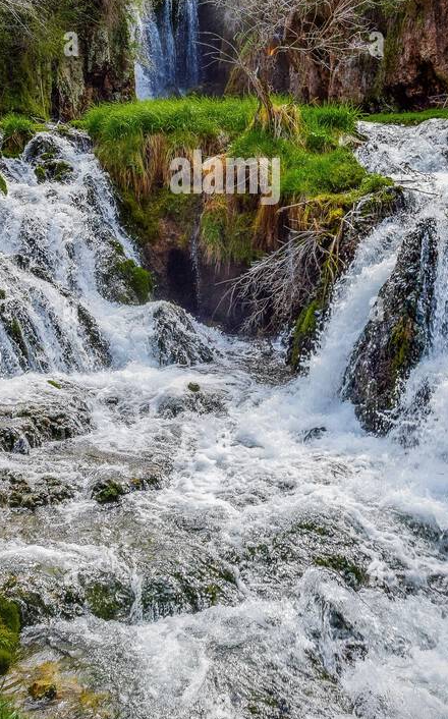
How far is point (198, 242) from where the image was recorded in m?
11.4

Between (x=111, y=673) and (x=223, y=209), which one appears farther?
(x=223, y=209)

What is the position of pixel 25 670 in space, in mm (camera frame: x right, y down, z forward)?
(-1233, 1863, 4369)

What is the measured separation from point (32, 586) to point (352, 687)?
7.66ft

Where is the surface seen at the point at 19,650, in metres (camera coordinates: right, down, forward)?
(-1.33, 1.82, 4.54)

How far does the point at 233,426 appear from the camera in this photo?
7893 mm

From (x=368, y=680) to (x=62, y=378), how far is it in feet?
19.0

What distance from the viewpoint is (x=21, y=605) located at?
4.84m

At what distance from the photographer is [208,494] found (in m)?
6.52

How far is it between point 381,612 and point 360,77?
12.7 meters

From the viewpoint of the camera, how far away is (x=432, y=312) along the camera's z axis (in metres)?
7.31

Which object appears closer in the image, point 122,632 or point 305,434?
point 122,632

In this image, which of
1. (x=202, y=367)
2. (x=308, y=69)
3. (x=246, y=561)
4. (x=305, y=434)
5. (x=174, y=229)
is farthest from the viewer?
(x=308, y=69)

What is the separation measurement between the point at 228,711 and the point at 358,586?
1467 mm

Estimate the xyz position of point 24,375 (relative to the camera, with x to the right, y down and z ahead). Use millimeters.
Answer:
(-2758, 150, 8824)

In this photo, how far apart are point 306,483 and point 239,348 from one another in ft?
13.8

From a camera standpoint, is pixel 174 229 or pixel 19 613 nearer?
pixel 19 613

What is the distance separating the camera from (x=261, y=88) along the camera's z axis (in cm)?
1027

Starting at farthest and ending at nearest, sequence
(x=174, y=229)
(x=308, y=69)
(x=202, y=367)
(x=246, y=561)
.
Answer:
(x=308, y=69) → (x=174, y=229) → (x=202, y=367) → (x=246, y=561)

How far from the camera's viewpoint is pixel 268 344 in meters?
10.5

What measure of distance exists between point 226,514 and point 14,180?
799 cm

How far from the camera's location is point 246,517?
6102 millimetres

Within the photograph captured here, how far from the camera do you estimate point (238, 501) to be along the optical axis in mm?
6380
